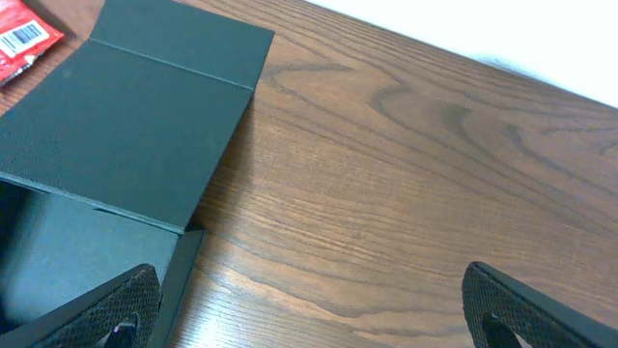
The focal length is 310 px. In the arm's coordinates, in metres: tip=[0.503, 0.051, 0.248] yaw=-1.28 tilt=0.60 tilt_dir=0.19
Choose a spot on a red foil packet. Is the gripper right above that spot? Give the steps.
Red foil packet: pixel (29, 35)
Where the gripper would land: (291, 242)
Gap right in the image: about -0.288 m
Gap up in the image: about 0.220 m
Image right, in the arm's axes = (cos(yaw), sin(yaw)) = (cos(-1.28), sin(-1.28)) = (0.287, -0.958)
Image up, in the arm's axes = (-sin(yaw), cos(yaw)) = (0.958, 0.287)
Move = gap right * image right + gap up * image up = -0.288 * (0.287, -0.958) + 0.220 * (0.958, 0.287) = (0.128, 0.339) m
Goal = tip + move = (0.503, 0.051) + (0.128, 0.339) = (0.631, 0.390) m
Distance to move = sqrt(0.128^2 + 0.339^2) = 0.362 m
Lined up (within 0.02 m)? 0.362 >= 0.02, so no
